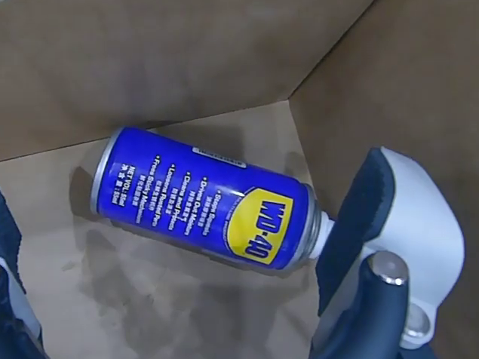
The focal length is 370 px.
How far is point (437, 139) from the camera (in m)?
0.111
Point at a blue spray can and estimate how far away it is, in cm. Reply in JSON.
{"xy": [205, 211], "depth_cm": 15.3}
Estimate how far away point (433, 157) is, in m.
0.115
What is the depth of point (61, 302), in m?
0.187
